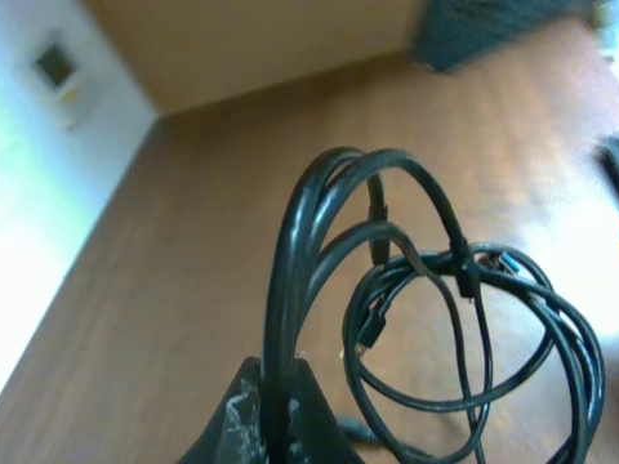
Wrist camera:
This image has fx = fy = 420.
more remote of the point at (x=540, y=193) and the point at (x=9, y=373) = point at (x=9, y=373)
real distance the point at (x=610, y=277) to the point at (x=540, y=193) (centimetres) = 11.7
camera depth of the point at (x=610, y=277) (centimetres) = 38.5
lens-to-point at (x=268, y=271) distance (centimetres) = 51.8
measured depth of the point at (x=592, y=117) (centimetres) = 51.7
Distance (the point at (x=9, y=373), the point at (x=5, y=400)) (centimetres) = 3.9
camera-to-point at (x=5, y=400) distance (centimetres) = 51.9
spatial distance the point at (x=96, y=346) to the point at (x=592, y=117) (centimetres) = 68.0
